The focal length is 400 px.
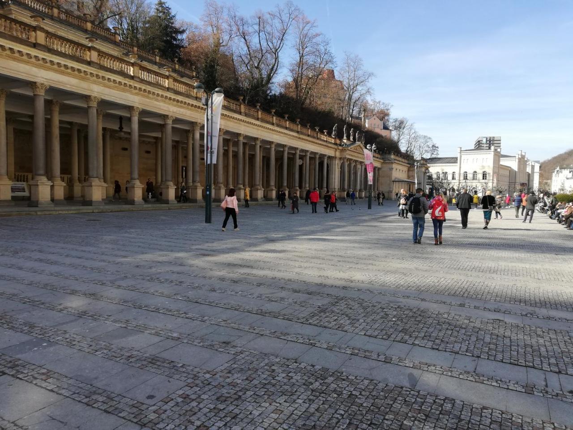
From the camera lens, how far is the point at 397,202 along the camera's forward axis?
189 feet

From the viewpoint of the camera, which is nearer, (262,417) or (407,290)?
(262,417)

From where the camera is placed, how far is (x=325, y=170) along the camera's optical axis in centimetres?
5081

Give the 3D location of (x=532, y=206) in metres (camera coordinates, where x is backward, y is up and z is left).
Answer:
(-21.58, 0.48, -13.41)

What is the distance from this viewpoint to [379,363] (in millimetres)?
3453

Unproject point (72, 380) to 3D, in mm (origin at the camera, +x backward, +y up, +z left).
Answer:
(-3057, -1275, 1652)

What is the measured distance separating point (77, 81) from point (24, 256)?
49.5 ft

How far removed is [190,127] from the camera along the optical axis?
102 ft

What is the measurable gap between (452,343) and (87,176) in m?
29.3

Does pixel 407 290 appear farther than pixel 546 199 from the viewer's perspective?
No

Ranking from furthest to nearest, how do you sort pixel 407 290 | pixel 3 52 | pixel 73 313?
pixel 3 52 → pixel 407 290 → pixel 73 313

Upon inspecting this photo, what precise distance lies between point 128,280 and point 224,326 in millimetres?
2695

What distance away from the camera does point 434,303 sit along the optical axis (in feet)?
17.7

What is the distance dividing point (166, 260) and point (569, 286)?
7.20m

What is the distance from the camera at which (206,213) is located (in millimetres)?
15867

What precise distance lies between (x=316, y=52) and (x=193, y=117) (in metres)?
33.3

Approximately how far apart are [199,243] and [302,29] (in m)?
49.6

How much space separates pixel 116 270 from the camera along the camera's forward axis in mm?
6961

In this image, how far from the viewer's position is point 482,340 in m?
4.07

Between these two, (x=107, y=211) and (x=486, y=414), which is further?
(x=107, y=211)

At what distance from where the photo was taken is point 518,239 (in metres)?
13.9

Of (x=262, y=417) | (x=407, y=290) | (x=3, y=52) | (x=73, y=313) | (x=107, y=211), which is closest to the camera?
(x=262, y=417)

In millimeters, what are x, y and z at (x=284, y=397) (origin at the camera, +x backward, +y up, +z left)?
(-2859, -1319, 11)
